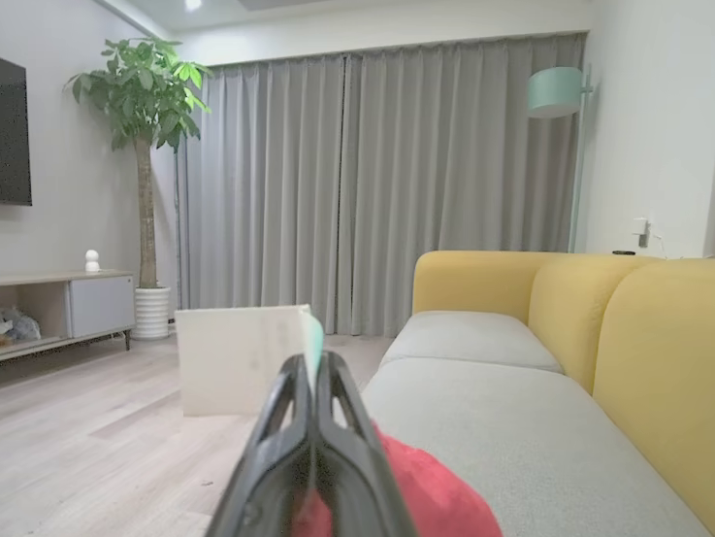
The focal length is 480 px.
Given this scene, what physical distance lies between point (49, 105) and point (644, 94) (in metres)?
2.966

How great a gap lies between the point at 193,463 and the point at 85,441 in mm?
443

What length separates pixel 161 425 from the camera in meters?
1.672

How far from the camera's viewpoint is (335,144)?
366.4 cm

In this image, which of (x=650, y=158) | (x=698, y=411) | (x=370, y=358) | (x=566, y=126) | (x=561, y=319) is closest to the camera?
(x=698, y=411)

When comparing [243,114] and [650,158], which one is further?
[243,114]

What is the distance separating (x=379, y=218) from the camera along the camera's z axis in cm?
361.6

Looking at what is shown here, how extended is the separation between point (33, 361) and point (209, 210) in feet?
5.856

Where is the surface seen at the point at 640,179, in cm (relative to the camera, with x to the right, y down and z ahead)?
(115.5, -35.7, 213.3)

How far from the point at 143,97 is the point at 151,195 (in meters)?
0.644

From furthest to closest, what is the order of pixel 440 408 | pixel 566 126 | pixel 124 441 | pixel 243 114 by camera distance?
pixel 243 114
pixel 566 126
pixel 124 441
pixel 440 408

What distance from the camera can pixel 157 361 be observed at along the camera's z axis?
2.600m

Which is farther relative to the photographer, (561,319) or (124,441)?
(561,319)

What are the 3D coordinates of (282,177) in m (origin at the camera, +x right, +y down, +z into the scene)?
(-0.574, -0.687, 3.731)

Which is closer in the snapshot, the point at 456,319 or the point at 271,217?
the point at 456,319

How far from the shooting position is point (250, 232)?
12.406 ft

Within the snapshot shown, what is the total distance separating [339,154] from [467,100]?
36.93 inches

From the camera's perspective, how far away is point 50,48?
268.4 centimetres

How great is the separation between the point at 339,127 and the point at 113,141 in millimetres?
1568

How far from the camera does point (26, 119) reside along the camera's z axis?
2.434m

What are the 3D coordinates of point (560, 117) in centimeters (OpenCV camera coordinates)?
(131.0, -96.5, 340.5)

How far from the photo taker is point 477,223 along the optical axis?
3.503m

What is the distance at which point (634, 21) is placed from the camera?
240.9 cm
